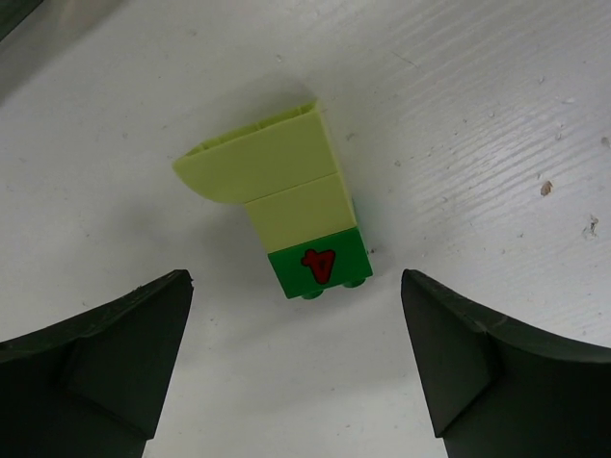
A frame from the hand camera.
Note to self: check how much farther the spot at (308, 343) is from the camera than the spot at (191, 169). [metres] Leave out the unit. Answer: 0.063
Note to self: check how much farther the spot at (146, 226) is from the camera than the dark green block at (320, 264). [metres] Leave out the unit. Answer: 0.028
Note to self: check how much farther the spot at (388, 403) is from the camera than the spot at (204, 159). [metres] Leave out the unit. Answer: 0.079
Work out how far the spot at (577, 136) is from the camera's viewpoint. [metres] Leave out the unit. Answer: 0.135
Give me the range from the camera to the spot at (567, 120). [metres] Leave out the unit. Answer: 0.133
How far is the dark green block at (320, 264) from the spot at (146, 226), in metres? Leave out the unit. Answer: 0.079
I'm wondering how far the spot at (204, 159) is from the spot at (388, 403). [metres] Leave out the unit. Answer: 0.157
